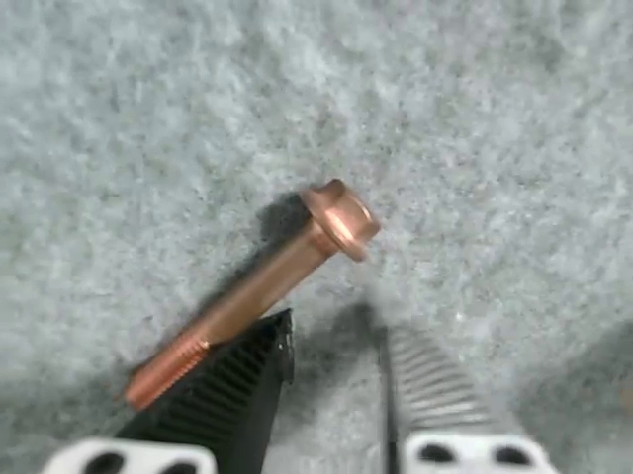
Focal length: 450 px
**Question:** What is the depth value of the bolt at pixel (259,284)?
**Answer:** 105 mm

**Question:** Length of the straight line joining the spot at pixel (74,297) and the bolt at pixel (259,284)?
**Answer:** 43 mm

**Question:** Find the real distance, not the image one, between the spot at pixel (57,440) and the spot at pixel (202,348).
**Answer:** 52 mm

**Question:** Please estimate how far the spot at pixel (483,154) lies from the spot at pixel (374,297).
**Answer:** 46 mm

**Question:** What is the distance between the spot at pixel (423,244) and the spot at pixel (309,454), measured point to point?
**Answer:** 76 mm

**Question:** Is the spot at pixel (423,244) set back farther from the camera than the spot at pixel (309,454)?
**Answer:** No

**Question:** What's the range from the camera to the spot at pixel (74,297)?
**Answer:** 103 mm

